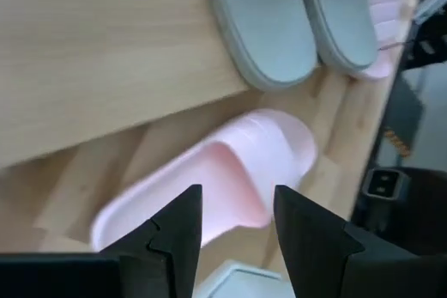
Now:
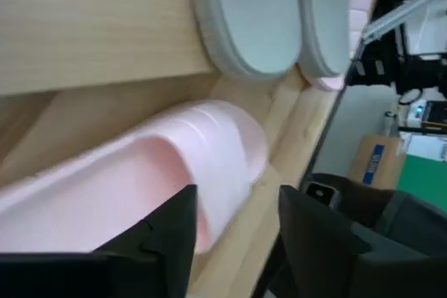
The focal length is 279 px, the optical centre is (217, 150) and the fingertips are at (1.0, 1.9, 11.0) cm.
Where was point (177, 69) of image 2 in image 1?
[221, 93]
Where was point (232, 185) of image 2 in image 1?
[282, 177]
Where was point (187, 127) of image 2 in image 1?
[238, 133]
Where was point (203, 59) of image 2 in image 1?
[240, 81]
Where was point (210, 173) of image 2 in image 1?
[261, 168]
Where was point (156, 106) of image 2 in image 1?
[218, 119]
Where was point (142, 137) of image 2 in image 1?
[207, 144]
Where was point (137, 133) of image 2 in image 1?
[204, 141]
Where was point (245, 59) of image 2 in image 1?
[268, 75]
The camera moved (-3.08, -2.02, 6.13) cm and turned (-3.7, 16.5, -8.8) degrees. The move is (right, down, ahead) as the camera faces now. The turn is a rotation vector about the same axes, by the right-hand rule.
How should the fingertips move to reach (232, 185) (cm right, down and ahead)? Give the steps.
In image 1: (282, 177)
Lens distortion: small
With the camera's turn undone = (282, 177) rotated by (3.7, -16.5, 8.8) degrees = (197, 162)
Parallax in x = 197 - 232 = -35 px
Pixels from centre = 197 - 217 = -20 px
Depth = (focal length * move right - pixels from centre * move ahead) / parallax = (279 * (-3.08) - (-20) * 6.13) / (-35) = (-859.32 - (-122.6)) / (-35) = -736.72 / (-35) = 21.0 cm
Right of the camera = (x - centre x) * depth / focal length = (232 - 217) * 21.0 / 279 = 1.1 cm
Down from the camera = (y - centre y) * depth / focal length = (185 - 150) * 21.0 / 279 = 2.6 cm
From the fingertips = (right, down, depth) - fingertips = (1.1, 2.6, 21.0) - (1.0, 1.9, 11.0) = (0.1, 0.7, 10.0) cm
Between the fingers? no
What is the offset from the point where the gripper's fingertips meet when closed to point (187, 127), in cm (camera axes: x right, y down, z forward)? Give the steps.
In image 1: (238, 133)
Lens distortion: small
With the camera's turn undone = (238, 133) rotated by (3.7, -16.5, 8.8) degrees = (161, 111)
Parallax in x = 161 - 187 = -26 px
Pixels from centre = 161 - 217 = -56 px
Depth = (focal length * move right - pixels from centre * move ahead) / parallax = (279 * (-3.08) - (-56) * 6.13) / (-26) = (-859.32 - (-343.28)) / (-26) = -516.04 / (-26) = 19.8 cm
Right of the camera = (x - centre x) * depth / focal length = (187 - 217) * 19.8 / 279 = -2.1 cm
Down from the camera = (y - centre y) * depth / focal length = (127 - 150) * 19.8 / 279 = -1.6 cm
From the fingertips = (right, down, depth) - fingertips = (-2.1, -1.6, 19.8) - (1.0, 1.9, 11.0) = (-3.1, -3.5, 8.8) cm
Between the fingers? no
